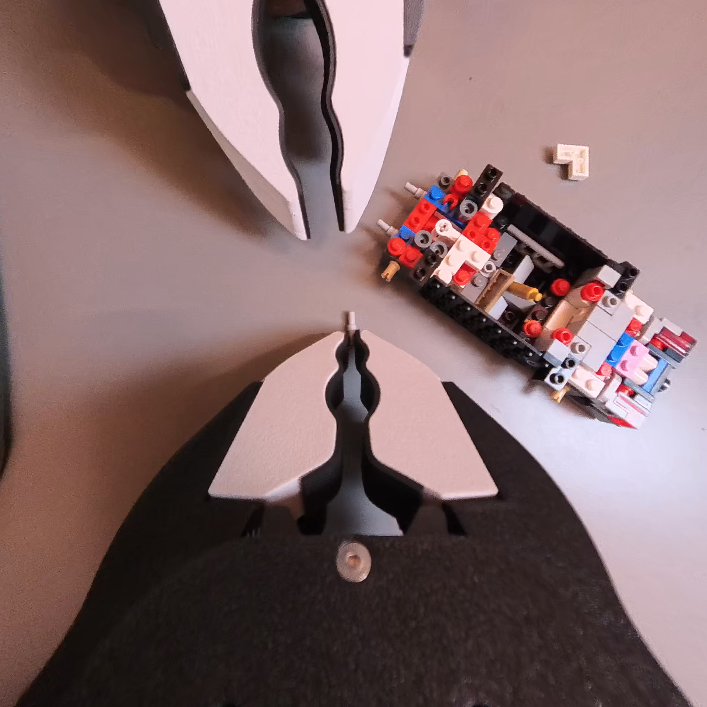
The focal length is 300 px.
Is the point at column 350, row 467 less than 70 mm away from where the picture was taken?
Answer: No.
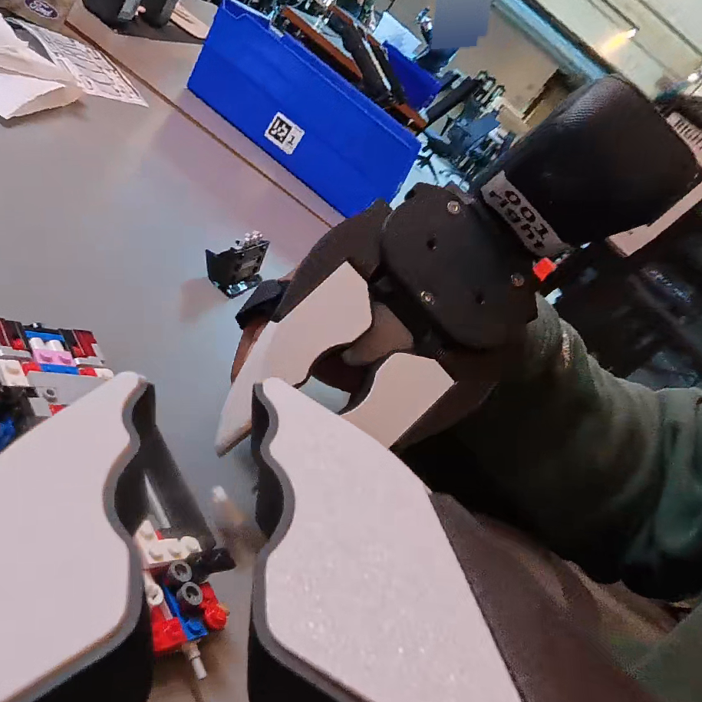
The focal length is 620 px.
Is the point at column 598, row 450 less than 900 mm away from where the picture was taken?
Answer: Yes.
